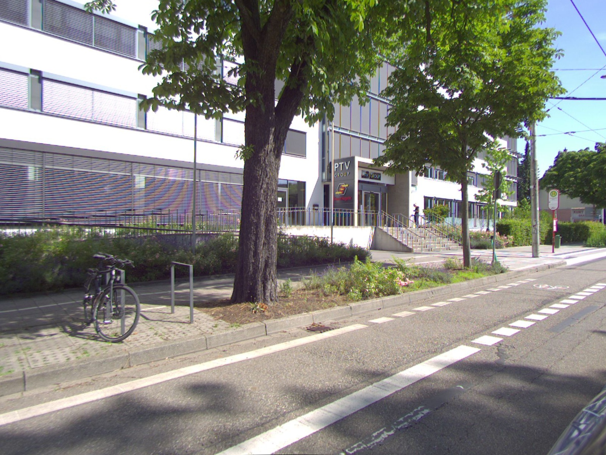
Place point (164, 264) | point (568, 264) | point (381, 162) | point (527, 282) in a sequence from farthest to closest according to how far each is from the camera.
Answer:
point (568, 264), point (381, 162), point (527, 282), point (164, 264)

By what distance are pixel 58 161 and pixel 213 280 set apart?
12.3 metres

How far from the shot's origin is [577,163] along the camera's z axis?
34.7 meters

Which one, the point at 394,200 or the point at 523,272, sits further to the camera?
the point at 394,200

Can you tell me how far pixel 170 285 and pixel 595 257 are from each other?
21780 millimetres

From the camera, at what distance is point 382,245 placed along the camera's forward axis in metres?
21.1

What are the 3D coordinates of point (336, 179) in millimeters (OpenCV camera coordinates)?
(2078, -2916, 23630)

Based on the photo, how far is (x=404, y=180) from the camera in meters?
27.1

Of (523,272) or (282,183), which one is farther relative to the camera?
(282,183)

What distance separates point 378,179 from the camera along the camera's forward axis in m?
26.7

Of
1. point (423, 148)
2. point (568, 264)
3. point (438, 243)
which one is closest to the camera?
point (423, 148)

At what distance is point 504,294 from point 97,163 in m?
15.6

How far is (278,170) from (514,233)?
17.0 metres

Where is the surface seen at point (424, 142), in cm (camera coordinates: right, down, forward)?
(390, -264, 1219)

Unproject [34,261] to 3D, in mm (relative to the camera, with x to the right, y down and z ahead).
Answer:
(-6216, 745, 8550)

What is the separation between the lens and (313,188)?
2443cm

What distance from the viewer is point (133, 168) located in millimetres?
16701

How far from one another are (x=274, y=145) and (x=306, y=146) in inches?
105

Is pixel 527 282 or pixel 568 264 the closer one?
pixel 527 282

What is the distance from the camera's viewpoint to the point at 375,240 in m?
21.5

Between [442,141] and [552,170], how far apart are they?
31.2m

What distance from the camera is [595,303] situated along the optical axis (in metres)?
7.64

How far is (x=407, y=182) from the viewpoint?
26997 mm
